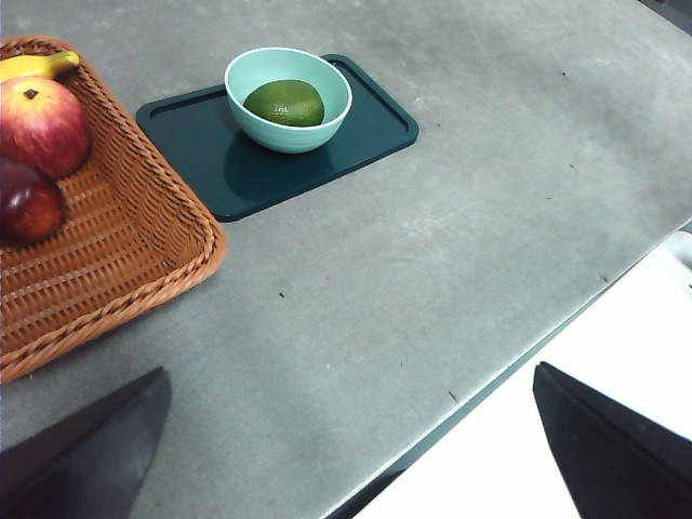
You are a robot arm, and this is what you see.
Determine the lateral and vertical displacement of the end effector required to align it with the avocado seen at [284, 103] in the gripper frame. For the TCP to aim directly at the avocado seen at [284, 103], the required in-plane correction is 6.8 centimetres left and 4.7 centimetres up.
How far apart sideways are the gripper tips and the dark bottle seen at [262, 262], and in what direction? No dark bottle in view, so I can't say.
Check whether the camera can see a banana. Yes
